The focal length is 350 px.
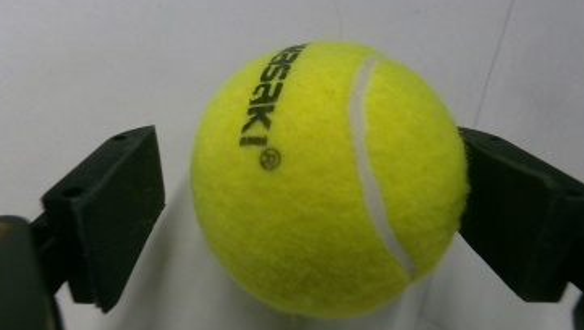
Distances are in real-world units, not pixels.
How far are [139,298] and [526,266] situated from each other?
0.10 metres

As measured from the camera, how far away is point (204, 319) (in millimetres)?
100

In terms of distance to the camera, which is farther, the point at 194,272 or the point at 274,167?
the point at 194,272

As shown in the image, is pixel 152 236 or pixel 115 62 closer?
pixel 152 236

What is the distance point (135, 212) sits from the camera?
0.08m

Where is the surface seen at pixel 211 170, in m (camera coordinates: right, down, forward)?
(-0.016, 0.001, 0.068)

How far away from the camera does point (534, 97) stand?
0.548ft

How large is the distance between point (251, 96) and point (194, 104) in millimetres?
71

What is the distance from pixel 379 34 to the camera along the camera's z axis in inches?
6.55

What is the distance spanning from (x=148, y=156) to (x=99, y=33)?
3.20 inches

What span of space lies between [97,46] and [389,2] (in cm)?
13.5

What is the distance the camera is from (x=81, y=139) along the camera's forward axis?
0.384 feet

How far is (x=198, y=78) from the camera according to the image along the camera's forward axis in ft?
0.45

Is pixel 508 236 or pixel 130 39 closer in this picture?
pixel 508 236

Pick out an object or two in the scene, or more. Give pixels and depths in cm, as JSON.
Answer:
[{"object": "ball", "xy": [327, 177], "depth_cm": 6.0}]

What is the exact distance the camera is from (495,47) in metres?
0.18

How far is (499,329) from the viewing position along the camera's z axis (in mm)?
116

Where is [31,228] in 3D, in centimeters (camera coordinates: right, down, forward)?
(-5.0, 1.2, 6.4)
